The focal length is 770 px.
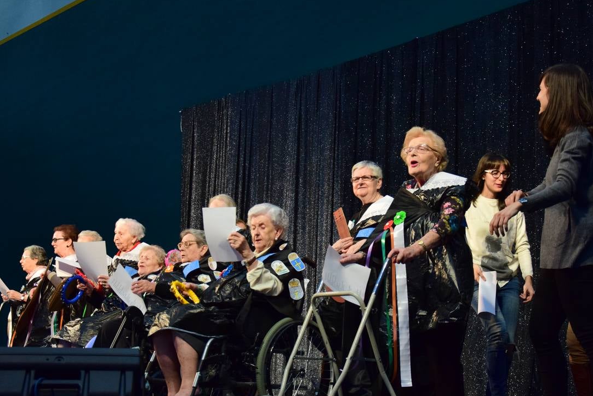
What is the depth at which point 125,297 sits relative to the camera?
3.41 metres

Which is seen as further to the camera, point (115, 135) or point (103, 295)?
point (115, 135)

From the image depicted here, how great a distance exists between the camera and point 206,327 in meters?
3.01

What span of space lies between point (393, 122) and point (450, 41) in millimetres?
649

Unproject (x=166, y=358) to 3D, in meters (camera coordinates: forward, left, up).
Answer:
(3.08, 0.52, -0.64)

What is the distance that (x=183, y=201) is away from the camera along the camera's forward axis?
22.6 feet

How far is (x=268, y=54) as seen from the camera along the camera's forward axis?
6.37m

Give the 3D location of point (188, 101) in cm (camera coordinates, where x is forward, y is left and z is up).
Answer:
(709, 98, 87)

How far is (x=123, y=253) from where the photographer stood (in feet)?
14.9

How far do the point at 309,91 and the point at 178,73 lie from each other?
1779 millimetres

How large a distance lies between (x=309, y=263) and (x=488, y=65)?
6.18ft

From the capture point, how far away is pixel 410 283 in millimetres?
2701

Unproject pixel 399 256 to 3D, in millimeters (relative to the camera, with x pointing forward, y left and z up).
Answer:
(2580, -346, -198)

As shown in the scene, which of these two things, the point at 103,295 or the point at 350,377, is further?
the point at 103,295

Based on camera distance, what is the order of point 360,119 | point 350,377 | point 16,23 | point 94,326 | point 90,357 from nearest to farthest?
point 90,357 → point 350,377 → point 94,326 → point 360,119 → point 16,23

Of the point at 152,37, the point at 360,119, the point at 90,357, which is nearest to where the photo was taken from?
the point at 90,357

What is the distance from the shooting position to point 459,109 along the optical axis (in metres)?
4.63

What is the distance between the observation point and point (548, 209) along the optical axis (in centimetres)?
224

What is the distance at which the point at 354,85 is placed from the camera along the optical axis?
17.8 ft

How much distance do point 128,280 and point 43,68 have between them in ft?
18.5

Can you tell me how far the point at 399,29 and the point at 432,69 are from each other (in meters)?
0.58

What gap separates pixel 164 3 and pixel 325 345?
5101mm

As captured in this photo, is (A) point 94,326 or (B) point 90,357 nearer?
(B) point 90,357
